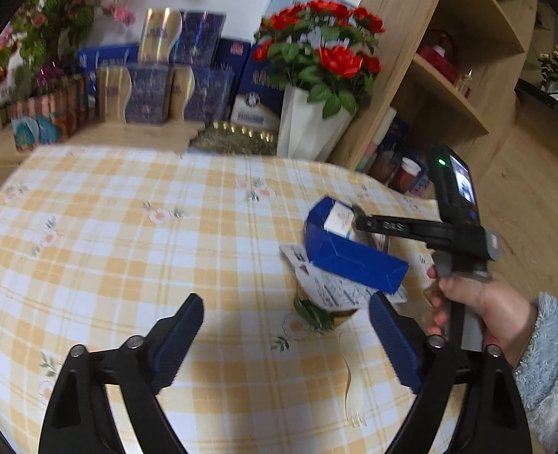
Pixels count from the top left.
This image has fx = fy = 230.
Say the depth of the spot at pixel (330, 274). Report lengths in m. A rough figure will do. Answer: The camera is 0.25m from the spot at pixel (330, 274).
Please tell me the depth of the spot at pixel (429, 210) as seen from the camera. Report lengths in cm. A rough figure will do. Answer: 62cm.
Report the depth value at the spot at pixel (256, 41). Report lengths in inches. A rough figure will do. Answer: The spot at pixel (256, 41) sits about 18in away.
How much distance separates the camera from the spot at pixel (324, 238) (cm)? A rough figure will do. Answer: Its depth is about 24cm.
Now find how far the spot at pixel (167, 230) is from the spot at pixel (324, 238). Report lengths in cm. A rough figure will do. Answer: Straight line: 19cm.
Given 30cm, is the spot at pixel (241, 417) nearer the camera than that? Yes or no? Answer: yes
